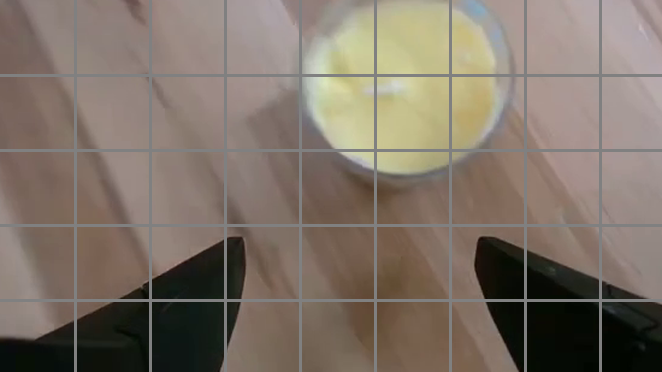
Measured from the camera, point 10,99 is 6.1 inches away.
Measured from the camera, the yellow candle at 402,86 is 4.0 inches away.
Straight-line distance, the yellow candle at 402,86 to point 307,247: 2.5 inches.
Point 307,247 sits 5.3 inches from the camera.
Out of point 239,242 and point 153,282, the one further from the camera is point 239,242.
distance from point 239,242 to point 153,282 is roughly 1.1 inches
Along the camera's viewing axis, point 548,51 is 5.1 inches out.
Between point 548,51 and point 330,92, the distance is 3.2 inches.
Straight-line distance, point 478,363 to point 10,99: 7.9 inches.
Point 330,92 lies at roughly 4.0 inches from the camera.
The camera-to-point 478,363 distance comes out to 4.9 inches.
